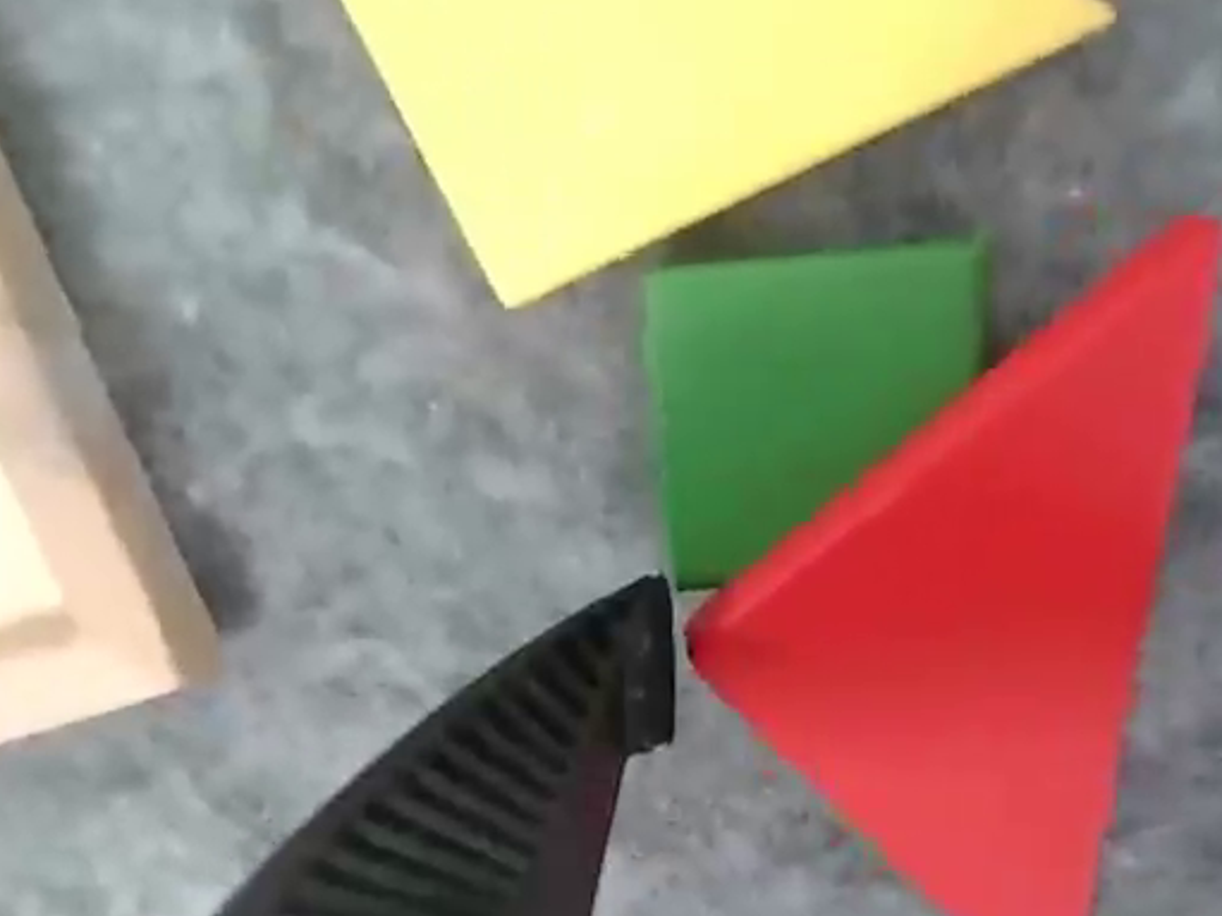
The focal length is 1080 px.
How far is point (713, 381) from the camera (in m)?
0.116
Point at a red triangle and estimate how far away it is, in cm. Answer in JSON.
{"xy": [1000, 637], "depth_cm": 11.1}
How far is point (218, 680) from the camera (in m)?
0.136
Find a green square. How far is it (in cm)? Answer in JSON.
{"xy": [809, 395], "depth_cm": 11.6}
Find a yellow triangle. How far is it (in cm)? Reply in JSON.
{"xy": [663, 41], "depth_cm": 10.8}
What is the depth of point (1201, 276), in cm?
9.7
